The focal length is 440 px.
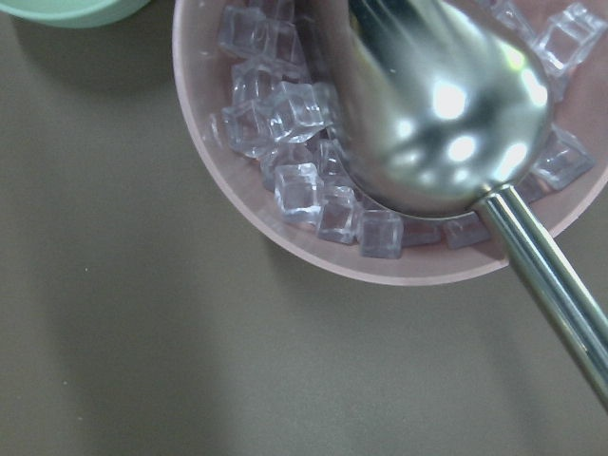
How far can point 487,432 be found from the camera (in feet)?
0.958

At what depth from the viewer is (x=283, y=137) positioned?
0.720 feet

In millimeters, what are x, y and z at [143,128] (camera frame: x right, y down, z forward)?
(-103, -62, 280)

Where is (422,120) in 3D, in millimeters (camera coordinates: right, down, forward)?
(48, -44, 181)

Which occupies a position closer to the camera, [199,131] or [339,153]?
[199,131]

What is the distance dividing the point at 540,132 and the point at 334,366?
187 mm

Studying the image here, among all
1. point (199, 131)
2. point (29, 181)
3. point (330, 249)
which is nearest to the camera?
point (199, 131)

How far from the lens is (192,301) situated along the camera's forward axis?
28.6 centimetres

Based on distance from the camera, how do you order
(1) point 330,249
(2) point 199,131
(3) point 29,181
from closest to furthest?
(2) point 199,131 → (1) point 330,249 → (3) point 29,181

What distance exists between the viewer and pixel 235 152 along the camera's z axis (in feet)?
0.726

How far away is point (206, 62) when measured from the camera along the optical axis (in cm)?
20.8

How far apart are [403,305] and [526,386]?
9.9cm

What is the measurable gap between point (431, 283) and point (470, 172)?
0.049 m

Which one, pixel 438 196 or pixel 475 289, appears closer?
pixel 438 196

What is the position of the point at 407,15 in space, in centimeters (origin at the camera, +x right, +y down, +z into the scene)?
(4.4, -9.0, 18.8)

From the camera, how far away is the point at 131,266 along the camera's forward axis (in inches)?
11.20

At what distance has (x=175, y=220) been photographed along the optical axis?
0.283 metres

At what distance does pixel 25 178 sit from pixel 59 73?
0.230 feet

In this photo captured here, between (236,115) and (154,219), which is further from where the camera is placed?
(154,219)

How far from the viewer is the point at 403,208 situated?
0.199 meters

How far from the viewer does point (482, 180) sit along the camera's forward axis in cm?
17.8

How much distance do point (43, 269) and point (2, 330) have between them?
4.9 cm

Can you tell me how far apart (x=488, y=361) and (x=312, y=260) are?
0.174 m
